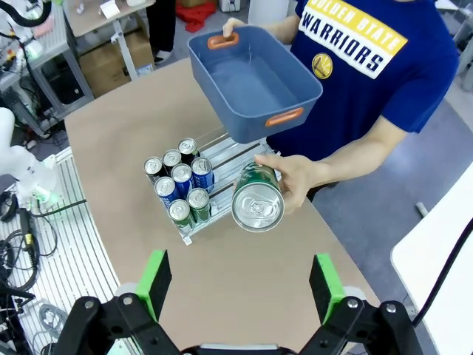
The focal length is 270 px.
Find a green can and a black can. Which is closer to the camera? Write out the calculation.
Green can: pixel (197, 199), depth ≈ 62.1 cm
Black can: pixel (189, 151), depth ≈ 69.2 cm
Comparison: 62.1 < 69.2
Closer: green can
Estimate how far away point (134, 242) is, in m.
0.71
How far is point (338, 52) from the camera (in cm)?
54.1
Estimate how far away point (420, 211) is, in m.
1.67
